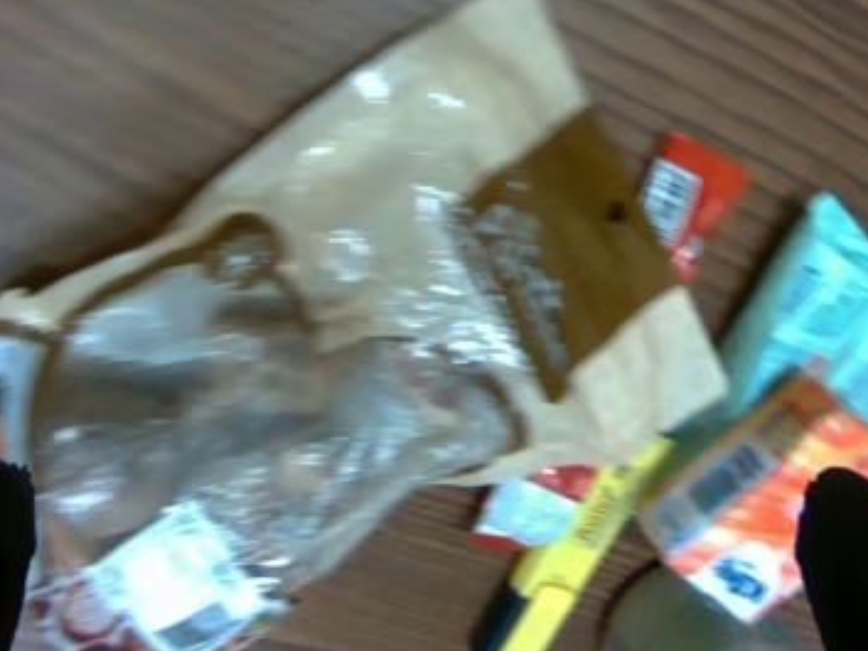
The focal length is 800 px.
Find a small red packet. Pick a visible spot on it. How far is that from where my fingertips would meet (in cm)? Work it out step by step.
Where the fingertips would meet: at (418, 505), depth ~ 9.5 cm
Small red packet: at (692, 187), depth ~ 25.7 cm
Forward = object depth - fingertip depth = 25.7 - 9.5 = 16.2 cm
Right of the fingertips ~ 8.8 cm
Down from the fingertips ~ -4.3 cm
Total distance = sqrt(forward**2 + right**2 + down**2) = sqrt(16.2**2 + 8.8**2 + (-4.3)**2) = 18.9 cm
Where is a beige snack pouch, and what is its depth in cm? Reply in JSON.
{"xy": [397, 323], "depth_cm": 22.7}
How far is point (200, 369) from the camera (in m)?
0.222
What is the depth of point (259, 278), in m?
0.219
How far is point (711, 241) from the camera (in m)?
0.271
